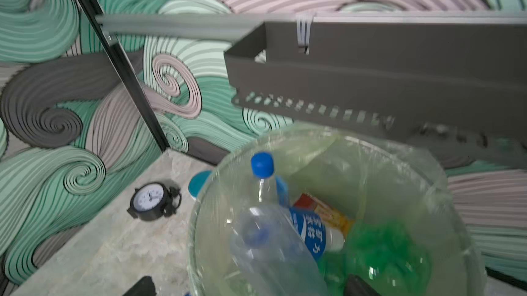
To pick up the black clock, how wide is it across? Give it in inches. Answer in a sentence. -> The real width of the black clock is roughly 5.2 inches.
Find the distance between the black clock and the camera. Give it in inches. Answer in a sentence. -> The depth at the black clock is 22.6 inches.
